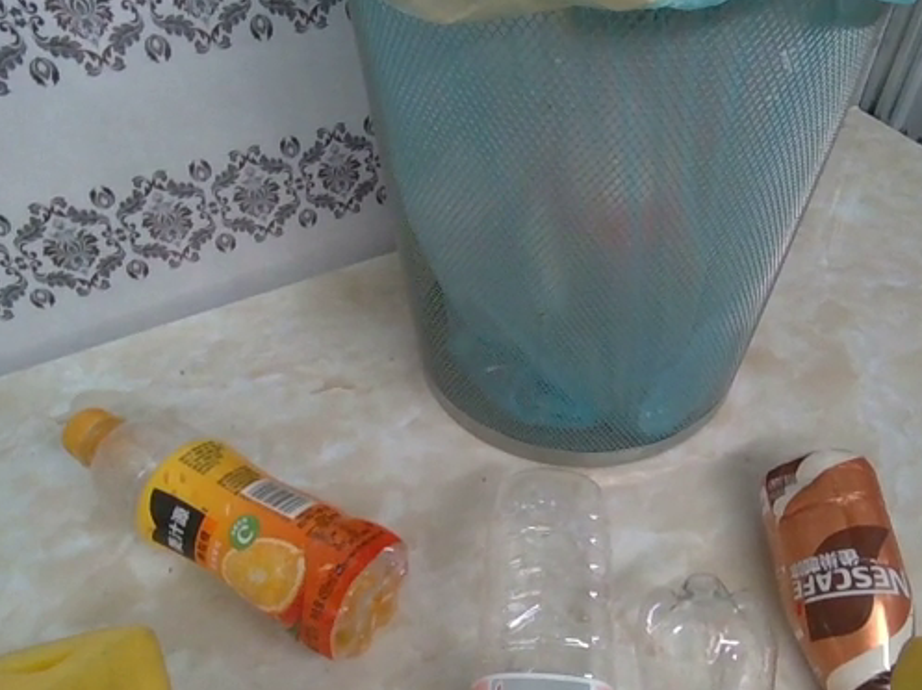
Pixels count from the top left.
If the image is turned a quarter turn clockwise, does the orange bottle at pixel <266, 546> end up lower or higher than the brown bottle at pixel <837, 583>?
[A] higher
[B] lower
[A]
If the camera had to face the brown bottle at pixel <837, 583> squarely, which way would it rotate, left or right?
[A] left
[B] right
[B]
Someone facing the camera is told to glance toward the bin at pixel <620, 232>. With 12 o'clock straight ahead, should they glance nearer 9 o'clock or 3 o'clock?
[A] 3 o'clock
[B] 9 o'clock
[B]
If the image were cropped to keep only x < width / 2, would the part of the bin at pixel <620, 232> be cut out?
[A] yes
[B] no
[A]
